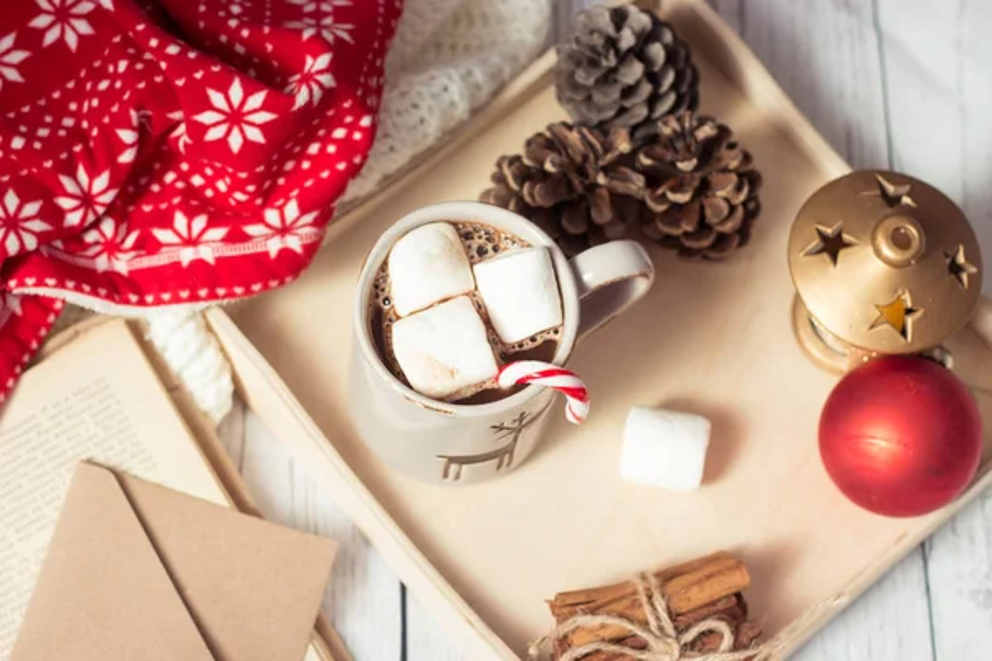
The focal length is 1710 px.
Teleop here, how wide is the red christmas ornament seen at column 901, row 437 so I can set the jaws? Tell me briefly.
Best guess: 6.5 cm.

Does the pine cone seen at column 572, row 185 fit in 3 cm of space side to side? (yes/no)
no

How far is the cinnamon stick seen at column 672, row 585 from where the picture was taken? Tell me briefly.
About 68.1 cm.

